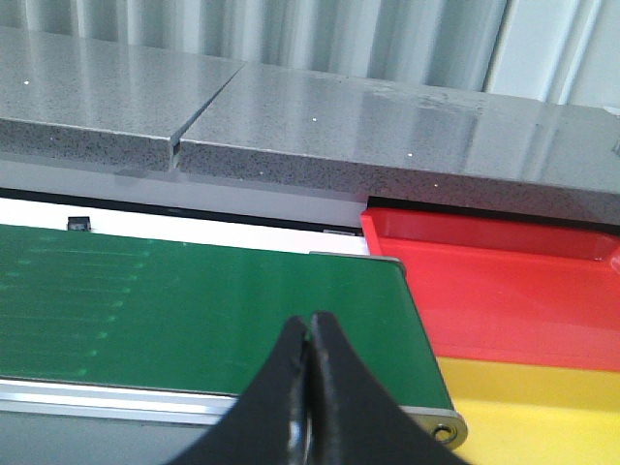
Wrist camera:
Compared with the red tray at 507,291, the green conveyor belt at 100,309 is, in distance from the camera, closer.
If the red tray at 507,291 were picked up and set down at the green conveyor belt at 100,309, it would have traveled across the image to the left.
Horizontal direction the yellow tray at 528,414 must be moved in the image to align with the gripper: left.
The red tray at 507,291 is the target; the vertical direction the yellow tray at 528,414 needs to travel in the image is up.
